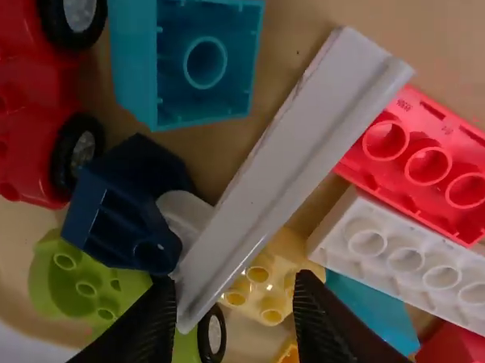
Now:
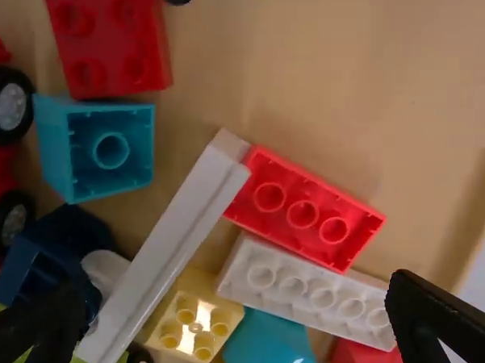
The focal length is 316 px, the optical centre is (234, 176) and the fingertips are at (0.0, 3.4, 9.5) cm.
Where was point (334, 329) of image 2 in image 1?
[445, 313]
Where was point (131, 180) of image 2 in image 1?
[224, 107]
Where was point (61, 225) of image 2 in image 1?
[134, 159]
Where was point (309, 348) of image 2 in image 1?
[409, 328]
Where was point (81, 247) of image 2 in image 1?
[155, 186]
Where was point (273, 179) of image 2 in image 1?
[394, 116]
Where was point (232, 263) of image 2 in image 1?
[336, 224]
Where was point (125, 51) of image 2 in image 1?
out of view
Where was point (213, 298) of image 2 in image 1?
[302, 261]
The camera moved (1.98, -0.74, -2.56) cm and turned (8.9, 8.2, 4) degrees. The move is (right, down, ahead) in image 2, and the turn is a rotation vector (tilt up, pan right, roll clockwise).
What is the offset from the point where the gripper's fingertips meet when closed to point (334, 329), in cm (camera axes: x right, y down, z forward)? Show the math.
Same point in image 1: (445, 313)
Lens distortion: small
Corrected for the turn = (445, 313) rotated by (-8.9, -8.2, -4) degrees = (408, 347)
Parallax in x = 408 − 334 = 74 px
Pixels from centre = 408 − 234 = 174 px
Depth = (focal length × move right − pixels from centre × move ahead) / parallax = (316 × 1.98 − 174 × (-2.56)) / 74 = (625.68 − (-445.44)) / 74 = 1071.12 / 74 = 14.5 cm
Right of the camera = (x − centre x) × depth / focal length = (334 − 234) × 14.5 / 316 = 4.6 cm
Down from the camera = (y − centre y) × depth / focal length = (329 − 176) × 14.5 / 316 = 7.0 cm
From the fingertips = (right, down, depth) − fingertips = (4.6, 7.0, 14.5) − (0.0, 3.4, 9.5) = (4.6, 3.6, 5.0) cm
Between the fingers? no
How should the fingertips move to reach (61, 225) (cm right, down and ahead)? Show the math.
Same point in image 1: (134, 159)
Lens distortion: small, but there's too little parallax to triangulate reliably
Depth by eye ≈ 12.4 cm
Right of the camera = (x − centre x) × depth / focal length = (61 − 234) × 12.4 / 316 = -6.8 cm
Down from the camera = (y − centre y) × depth / focal length = (225 − 176) × 12.4 / 316 = 1.9 cm
From the fingertips = (right, down, depth) − fingertips = (-6.8, 1.9, 12.4) − (0.0, 3.4, 9.5) = (-6.8, -1.5, 2.9) cm
Between the fingers? no
